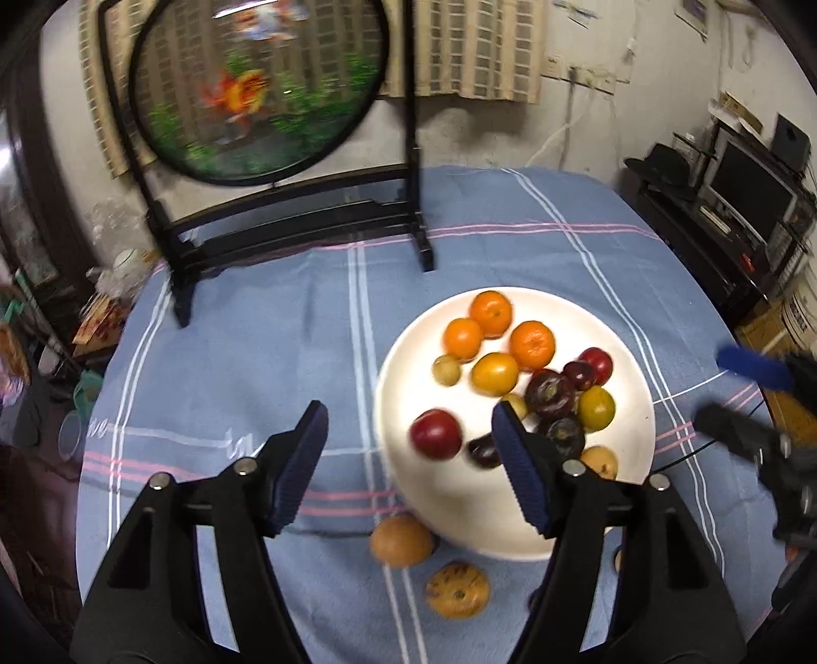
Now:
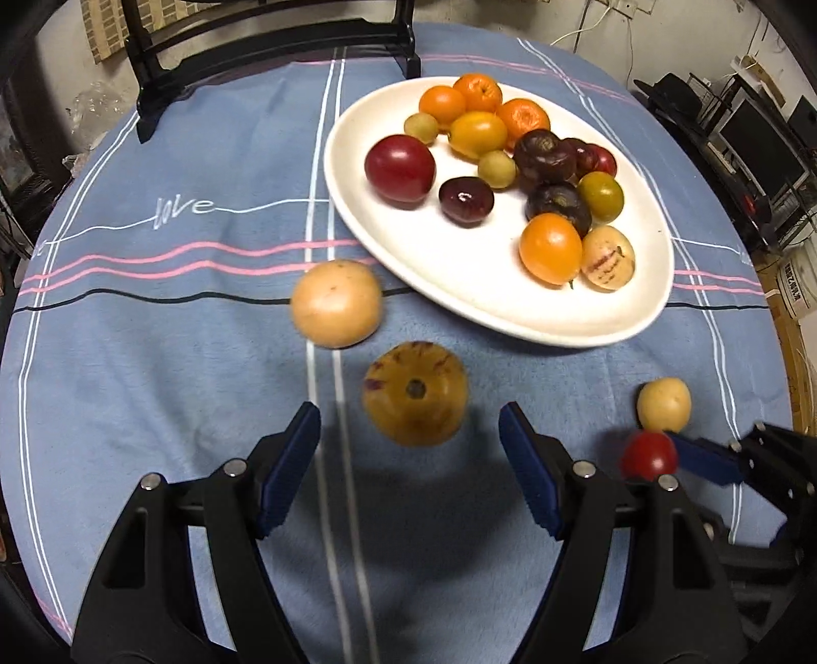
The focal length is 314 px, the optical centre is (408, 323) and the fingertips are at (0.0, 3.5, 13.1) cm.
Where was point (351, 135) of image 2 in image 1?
[391, 384]
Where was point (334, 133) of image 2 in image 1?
[379, 387]
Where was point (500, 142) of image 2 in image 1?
[513, 380]
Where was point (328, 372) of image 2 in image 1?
[400, 581]
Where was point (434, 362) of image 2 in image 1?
[469, 580]
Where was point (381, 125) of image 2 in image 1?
[413, 369]
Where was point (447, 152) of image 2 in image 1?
[469, 387]
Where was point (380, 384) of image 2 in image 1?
[437, 595]
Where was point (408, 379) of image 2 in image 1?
[454, 591]
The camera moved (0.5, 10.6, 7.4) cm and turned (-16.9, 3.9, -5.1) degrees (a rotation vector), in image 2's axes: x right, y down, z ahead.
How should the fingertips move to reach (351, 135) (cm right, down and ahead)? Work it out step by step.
In image 1: (391, 384)
Lens distortion: too large to triangulate
Depth by eye ≈ 18.0 cm
Right of the camera ≈ -3.8 cm
Down from the camera ≈ -12.5 cm
Offset = (right, down, depth) − fingertips = (-3.8, -12.5, 18.0) − (0.0, 3.5, 13.1) = (-3.8, -16.0, 4.9) cm
Is that point where the fingertips would close? no
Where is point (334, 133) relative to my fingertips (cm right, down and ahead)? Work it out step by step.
In image 1: (379, 387)
Lens distortion: too large to triangulate
Depth by eye ≈ 16.8 cm
Right of the camera ≈ -4.6 cm
Down from the camera ≈ -12.0 cm
Offset = (right, down, depth) − fingertips = (-4.6, -12.0, 16.8) − (0.0, 3.5, 13.1) = (-4.6, -15.5, 3.7) cm
Is that point where the fingertips would close? no
